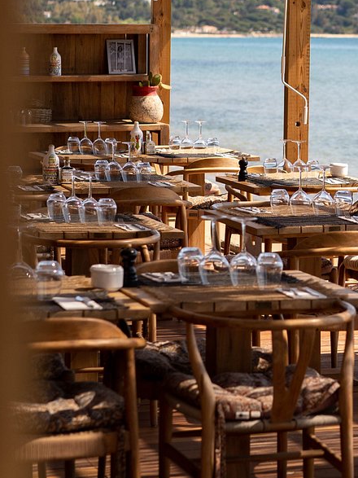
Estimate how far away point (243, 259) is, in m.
5.461
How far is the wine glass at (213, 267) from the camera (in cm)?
556.6
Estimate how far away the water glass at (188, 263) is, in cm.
549.2
